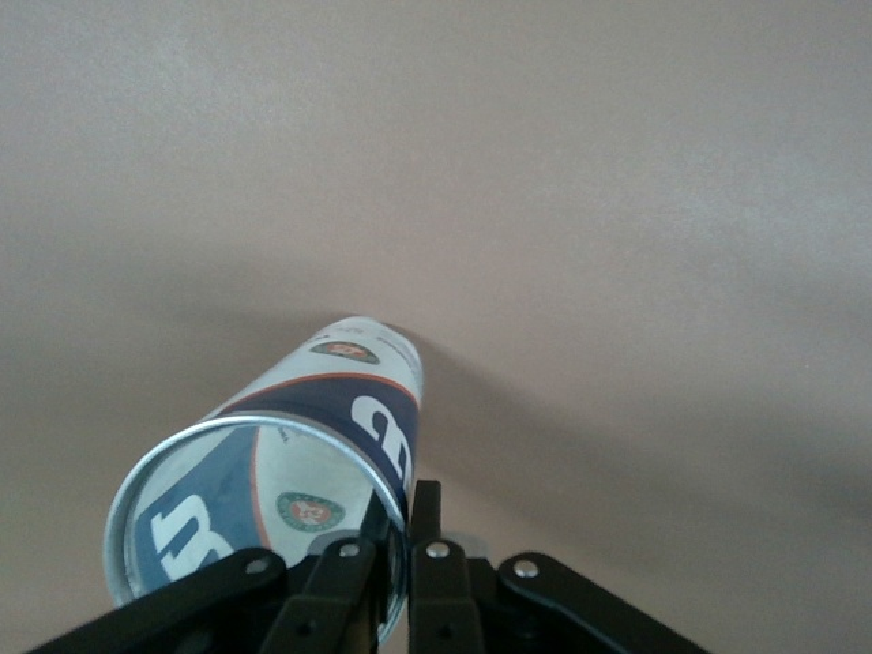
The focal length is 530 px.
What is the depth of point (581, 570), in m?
0.354
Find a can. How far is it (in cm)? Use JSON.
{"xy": [279, 470], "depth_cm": 19.0}
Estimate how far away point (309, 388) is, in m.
0.154
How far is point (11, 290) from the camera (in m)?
0.345
